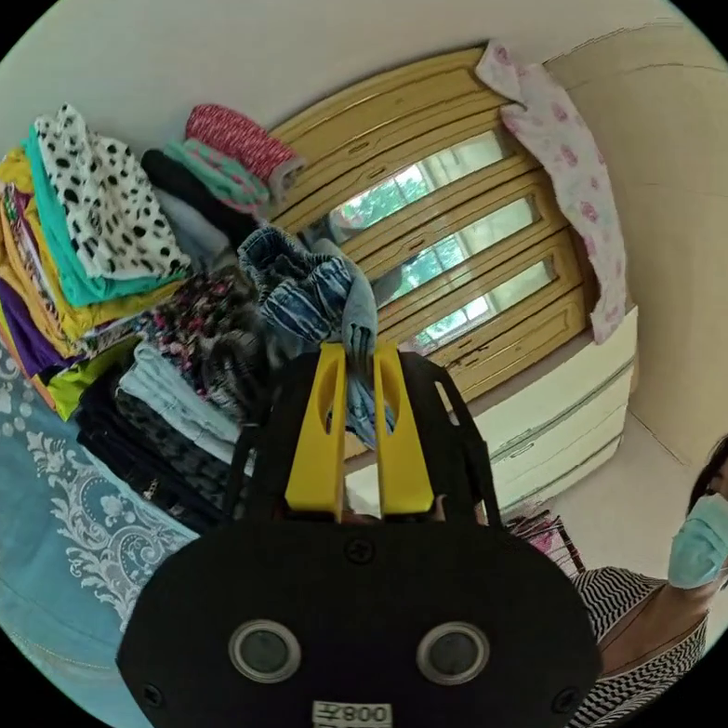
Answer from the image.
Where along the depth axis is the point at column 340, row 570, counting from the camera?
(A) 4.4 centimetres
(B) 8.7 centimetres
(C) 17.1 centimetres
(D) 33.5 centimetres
A

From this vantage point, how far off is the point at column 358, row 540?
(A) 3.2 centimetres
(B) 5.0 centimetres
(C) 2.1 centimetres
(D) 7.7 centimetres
B

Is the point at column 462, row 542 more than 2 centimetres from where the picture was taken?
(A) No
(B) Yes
B

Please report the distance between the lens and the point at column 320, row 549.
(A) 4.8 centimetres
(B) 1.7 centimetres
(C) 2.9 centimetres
A

